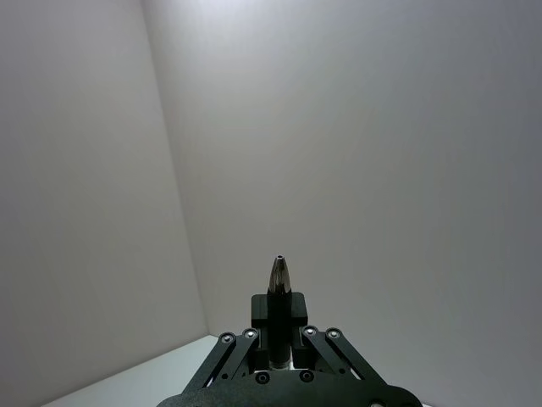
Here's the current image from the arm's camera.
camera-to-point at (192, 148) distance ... 92.4 centimetres
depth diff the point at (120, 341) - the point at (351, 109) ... 34.5 centimetres
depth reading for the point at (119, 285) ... 87.2 centimetres
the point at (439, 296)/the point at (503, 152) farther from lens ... the point at (439, 296)
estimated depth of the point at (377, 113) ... 47.9 centimetres
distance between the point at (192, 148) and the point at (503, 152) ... 73.6 centimetres
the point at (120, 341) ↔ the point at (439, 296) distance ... 77.3 centimetres
